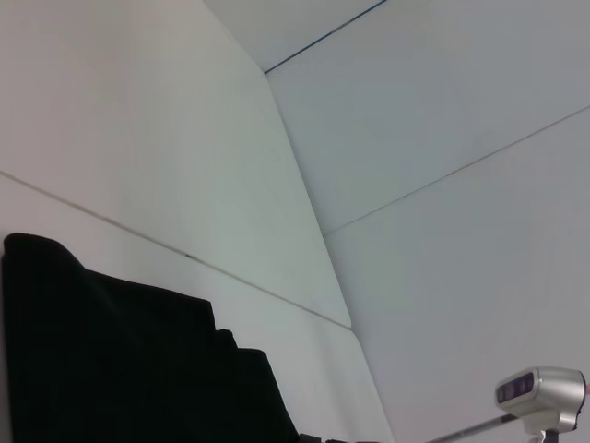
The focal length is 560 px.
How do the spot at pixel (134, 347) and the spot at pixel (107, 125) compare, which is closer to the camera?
The spot at pixel (134, 347).

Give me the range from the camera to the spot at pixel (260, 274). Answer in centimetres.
66.8 cm.

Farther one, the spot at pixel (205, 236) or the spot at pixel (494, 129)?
The spot at pixel (494, 129).

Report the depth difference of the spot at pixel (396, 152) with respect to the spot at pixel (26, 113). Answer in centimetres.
56.5 cm.

